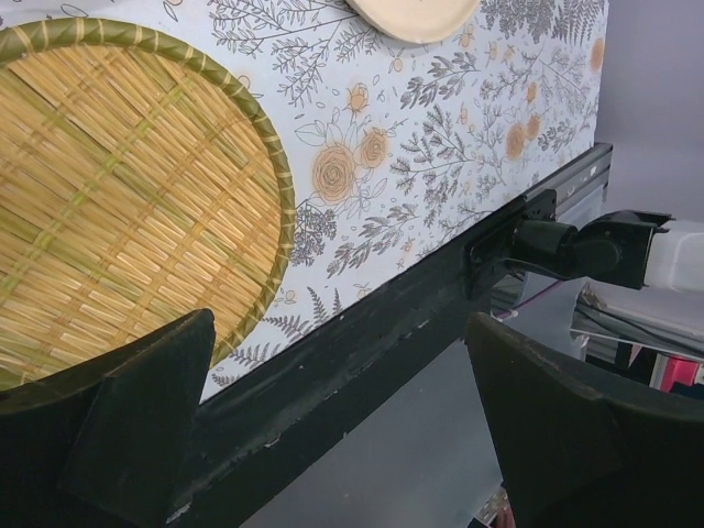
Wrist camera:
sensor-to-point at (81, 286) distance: 8 inches
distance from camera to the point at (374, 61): 12 inches
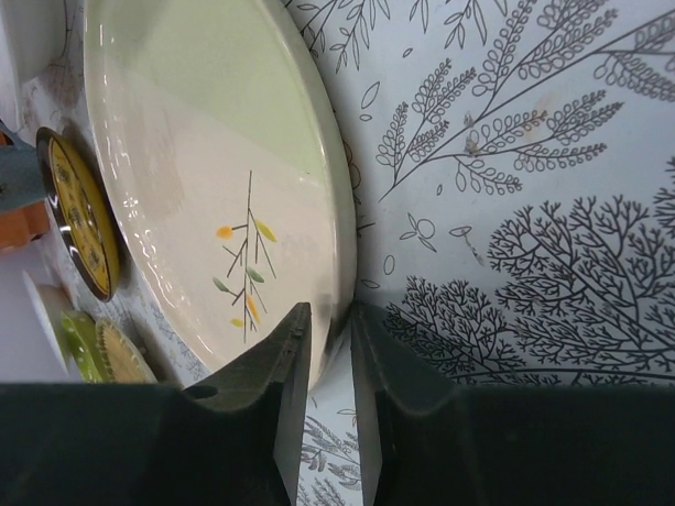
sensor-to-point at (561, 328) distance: 4 inches
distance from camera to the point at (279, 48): 5 inches
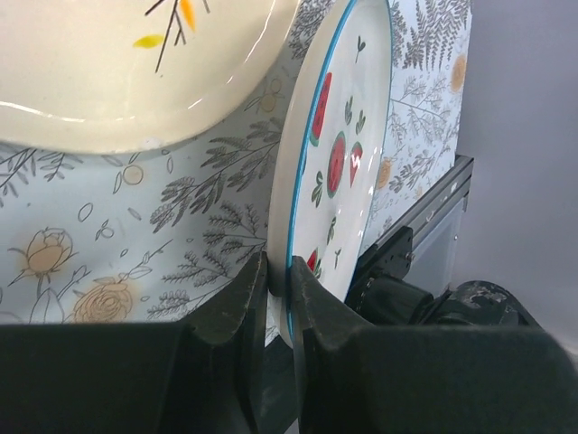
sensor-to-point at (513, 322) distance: 11 inches
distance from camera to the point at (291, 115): 5 inches
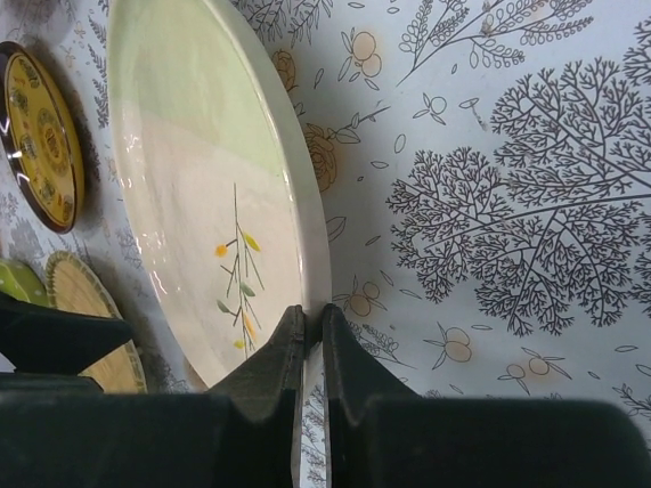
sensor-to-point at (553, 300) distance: 6 inches
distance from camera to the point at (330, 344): 4 inches
